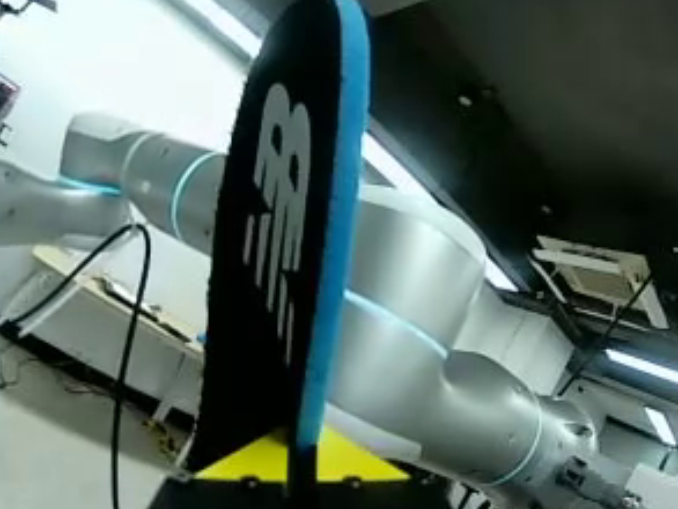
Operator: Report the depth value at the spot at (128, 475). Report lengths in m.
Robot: 2.21
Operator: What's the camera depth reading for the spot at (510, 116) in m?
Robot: 3.20
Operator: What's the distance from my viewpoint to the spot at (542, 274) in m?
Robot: 4.06
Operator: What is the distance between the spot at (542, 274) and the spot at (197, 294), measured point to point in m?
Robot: 2.89
